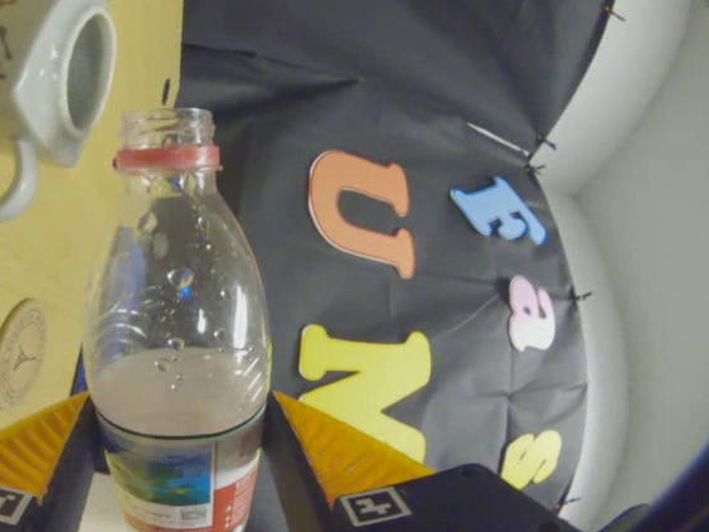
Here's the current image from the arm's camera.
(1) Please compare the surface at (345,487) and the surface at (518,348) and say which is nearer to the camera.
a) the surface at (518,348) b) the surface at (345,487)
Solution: b
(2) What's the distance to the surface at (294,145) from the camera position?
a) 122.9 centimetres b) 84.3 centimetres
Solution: b
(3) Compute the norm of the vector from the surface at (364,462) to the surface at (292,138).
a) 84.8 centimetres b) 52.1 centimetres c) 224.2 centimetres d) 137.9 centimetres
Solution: a
